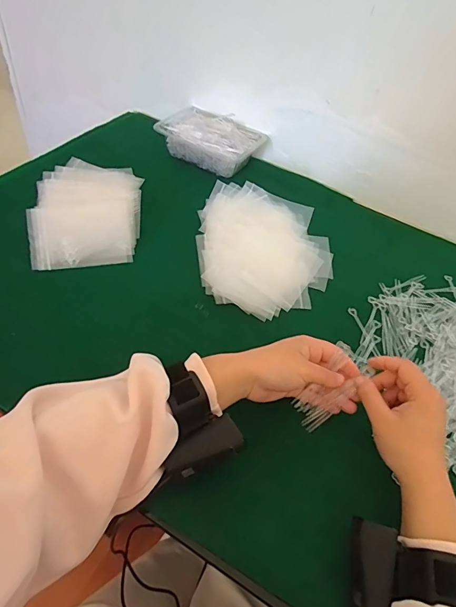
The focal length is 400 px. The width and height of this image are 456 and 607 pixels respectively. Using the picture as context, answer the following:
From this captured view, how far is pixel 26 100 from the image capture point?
0.929 metres

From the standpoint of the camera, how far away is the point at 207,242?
560 millimetres

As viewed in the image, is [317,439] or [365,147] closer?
[317,439]

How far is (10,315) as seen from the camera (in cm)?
50.0

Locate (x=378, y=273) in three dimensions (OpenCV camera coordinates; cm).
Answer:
(22.6, -4.5, 60.0)

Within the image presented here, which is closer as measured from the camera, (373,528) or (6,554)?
(6,554)

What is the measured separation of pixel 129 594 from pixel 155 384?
0.357 metres

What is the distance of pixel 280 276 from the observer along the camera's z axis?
0.556m

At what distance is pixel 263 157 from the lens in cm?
75.5

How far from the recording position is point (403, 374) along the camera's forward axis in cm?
38.6

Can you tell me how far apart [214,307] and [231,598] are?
0.388m

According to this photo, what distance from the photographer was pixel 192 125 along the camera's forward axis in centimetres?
72.0

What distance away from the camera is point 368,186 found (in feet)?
2.289

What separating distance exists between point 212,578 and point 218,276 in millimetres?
424

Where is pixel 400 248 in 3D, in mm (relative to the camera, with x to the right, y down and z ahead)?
(280, -89, 650)

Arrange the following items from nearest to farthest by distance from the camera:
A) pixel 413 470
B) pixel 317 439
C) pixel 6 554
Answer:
pixel 6 554
pixel 413 470
pixel 317 439

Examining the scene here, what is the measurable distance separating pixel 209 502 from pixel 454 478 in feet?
0.823

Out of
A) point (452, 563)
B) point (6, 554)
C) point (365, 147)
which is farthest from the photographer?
point (365, 147)

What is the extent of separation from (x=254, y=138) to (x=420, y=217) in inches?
12.65

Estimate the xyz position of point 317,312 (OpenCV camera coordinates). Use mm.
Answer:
(121, 12, 540)

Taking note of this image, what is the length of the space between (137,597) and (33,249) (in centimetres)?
47.0

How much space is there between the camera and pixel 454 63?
56.6 cm

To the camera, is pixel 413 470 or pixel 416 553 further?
pixel 413 470
